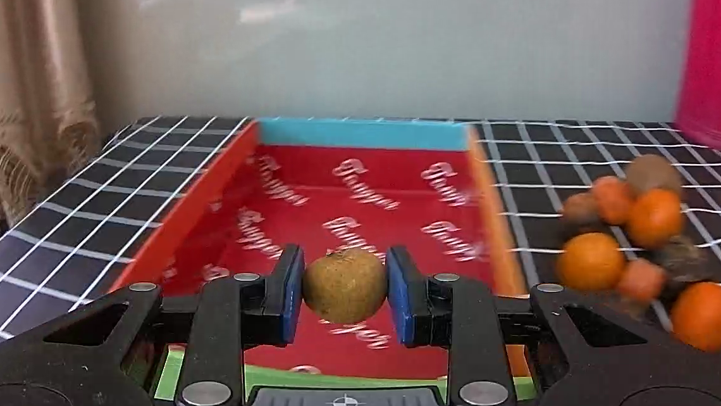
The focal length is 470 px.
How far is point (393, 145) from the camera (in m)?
0.357
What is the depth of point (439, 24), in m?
0.525
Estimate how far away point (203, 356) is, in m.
0.070
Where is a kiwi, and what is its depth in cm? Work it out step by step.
Pixel: (347, 281)
Opposite edges: (344, 249), (344, 323)
Size in pixels = 323 - 249 = 74 px
Actual size ≈ 2.0 cm
Distance = focal length · actual size / size in pixels = 470 · 2.0 / 74 = 12.7 cm
